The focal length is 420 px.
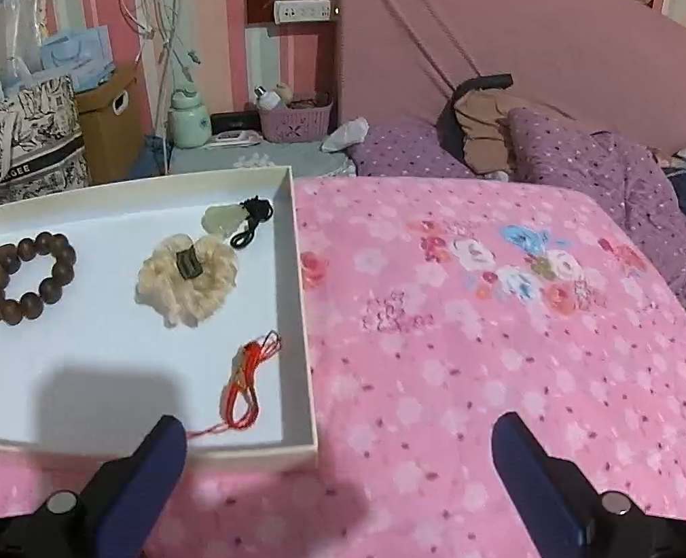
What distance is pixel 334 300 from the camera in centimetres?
27.9

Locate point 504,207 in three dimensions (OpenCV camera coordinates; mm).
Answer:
(155, -69, 376)

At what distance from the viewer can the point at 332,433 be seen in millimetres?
217

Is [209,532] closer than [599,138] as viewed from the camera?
Yes

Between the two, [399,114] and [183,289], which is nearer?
[183,289]

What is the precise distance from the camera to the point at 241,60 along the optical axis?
1015mm

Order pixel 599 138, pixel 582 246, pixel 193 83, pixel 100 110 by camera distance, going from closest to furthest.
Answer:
pixel 582 246 < pixel 100 110 < pixel 599 138 < pixel 193 83

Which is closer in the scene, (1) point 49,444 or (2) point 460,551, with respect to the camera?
(2) point 460,551

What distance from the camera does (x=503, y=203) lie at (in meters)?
0.381

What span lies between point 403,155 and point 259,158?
1.175 feet

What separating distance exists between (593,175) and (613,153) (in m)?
0.121

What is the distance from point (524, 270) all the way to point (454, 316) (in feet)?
0.283

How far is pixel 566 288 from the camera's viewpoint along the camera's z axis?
30.1 cm

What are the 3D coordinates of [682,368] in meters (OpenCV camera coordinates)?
(0.276, 0.068, 0.250)

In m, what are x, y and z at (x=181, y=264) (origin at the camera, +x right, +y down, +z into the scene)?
(-0.112, -0.011, 0.274)

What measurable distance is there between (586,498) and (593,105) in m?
1.417

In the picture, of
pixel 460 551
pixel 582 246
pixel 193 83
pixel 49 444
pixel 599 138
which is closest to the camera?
pixel 460 551

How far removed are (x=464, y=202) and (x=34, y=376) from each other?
381 mm

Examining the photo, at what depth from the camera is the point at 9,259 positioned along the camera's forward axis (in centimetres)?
27.9

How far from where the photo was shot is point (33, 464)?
176mm

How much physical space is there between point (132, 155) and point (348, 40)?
2.082 ft

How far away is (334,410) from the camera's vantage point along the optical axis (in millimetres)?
226

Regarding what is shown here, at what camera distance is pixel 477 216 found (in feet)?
1.176
